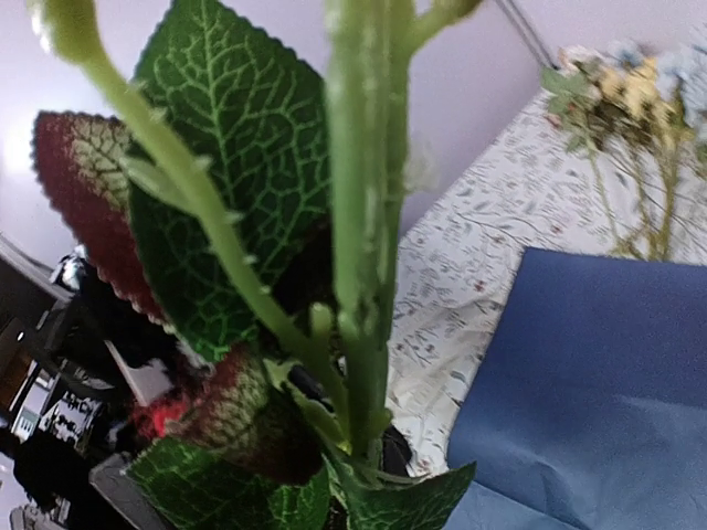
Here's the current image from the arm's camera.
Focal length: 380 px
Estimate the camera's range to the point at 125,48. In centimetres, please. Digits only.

47.3

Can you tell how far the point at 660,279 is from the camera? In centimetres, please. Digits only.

27.9

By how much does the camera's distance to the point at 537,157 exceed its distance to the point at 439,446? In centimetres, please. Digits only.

15.2

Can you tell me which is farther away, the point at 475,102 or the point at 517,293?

point at 475,102

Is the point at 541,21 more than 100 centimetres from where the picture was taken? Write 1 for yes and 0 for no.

0

